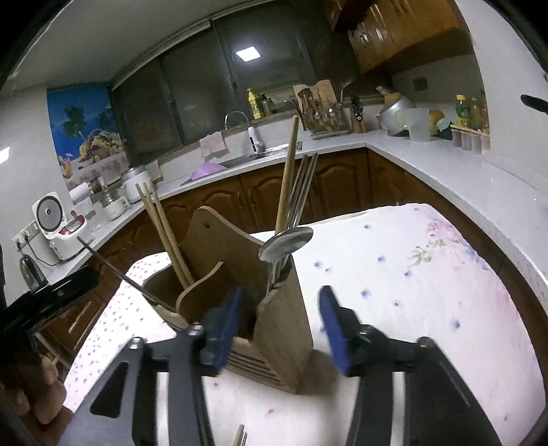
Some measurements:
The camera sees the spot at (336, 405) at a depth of 0.15 m.
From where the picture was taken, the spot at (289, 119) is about 1.41 m away.
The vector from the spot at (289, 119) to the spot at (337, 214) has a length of 0.82 m.
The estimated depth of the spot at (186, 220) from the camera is 1.33 m.
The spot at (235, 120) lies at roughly 1.59 m from the camera.
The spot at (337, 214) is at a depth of 1.19 m.
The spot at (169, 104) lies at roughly 1.54 m from the camera.
